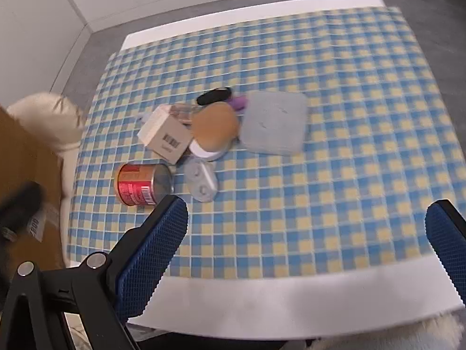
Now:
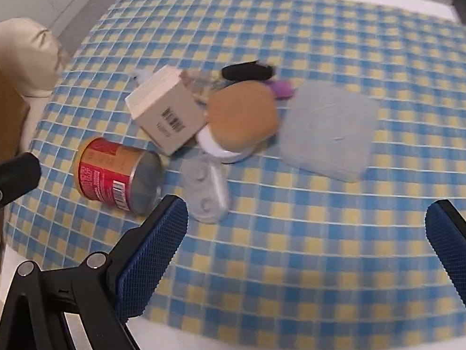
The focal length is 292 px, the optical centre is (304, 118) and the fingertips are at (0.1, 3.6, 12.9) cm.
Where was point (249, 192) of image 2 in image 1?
[230, 176]
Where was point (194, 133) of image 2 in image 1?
[187, 146]
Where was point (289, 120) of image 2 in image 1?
[245, 124]
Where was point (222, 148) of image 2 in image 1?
[206, 151]
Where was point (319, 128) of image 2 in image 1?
[267, 123]
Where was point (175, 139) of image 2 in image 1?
[176, 153]
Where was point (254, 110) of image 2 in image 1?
[220, 123]
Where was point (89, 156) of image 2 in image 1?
[123, 176]
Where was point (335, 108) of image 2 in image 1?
[276, 107]
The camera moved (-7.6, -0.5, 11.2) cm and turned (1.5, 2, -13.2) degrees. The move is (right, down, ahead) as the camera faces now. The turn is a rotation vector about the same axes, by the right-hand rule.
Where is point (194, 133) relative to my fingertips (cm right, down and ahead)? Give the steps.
In image 1: (187, 146)
Lens distortion: too large to triangulate
Depth ≈ 24.5 cm
Right of the camera ≈ -9.8 cm
Down from the camera ≈ 1.3 cm
Offset = (right, down, depth) − fingertips = (-9.8, 1.3, 24.5) − (0.1, 3.6, 12.9) = (-9.9, -2.3, 11.6) cm
Between the fingers? no
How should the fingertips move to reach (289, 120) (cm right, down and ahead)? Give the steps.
In image 1: (245, 124)
Lens distortion: small
Without the rotation = (245, 124) rotated by (-1.5, -2, 13.2) degrees = (234, 117)
Disparity in x = 234 − 289 = -55 px
Pixels from centre = 234 − 304 = -70 px
Depth = (focal length × move right − pixels from centre × move ahead) / disparity = (292 × (-7.6) − (-70) × 11.2) / (-55) = (-2219.2 − (-784)) / (-55) = -1435.2 / (-55) = 26.1 cm
Right of the camera = (x − centre x) × depth / focal length = (289 − 304) × 26.1 / 292 = -1.3 cm
Down from the camera = (y − centre y) × depth / focal length = (120 − 118) × 26.1 / 292 = 0.2 cm
Offset = (right, down, depth) − fingertips = (-1.3, 0.2, 26.1) − (0.1, 3.6, 12.9) = (-1.4, -3.4, 13.2) cm
Between the fingers? no
